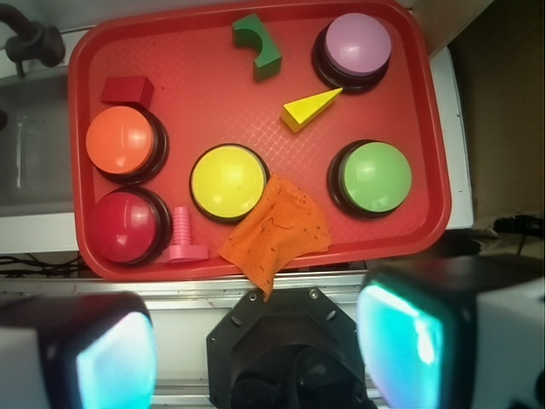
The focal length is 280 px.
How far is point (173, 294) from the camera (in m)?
0.29
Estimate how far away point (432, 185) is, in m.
0.31
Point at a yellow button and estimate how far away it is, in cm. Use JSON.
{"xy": [226, 181], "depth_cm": 28.2}
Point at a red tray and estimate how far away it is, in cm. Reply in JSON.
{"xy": [205, 94], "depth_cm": 32.3}
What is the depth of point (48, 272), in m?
0.31
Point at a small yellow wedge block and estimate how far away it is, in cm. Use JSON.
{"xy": [310, 108], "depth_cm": 28.5}
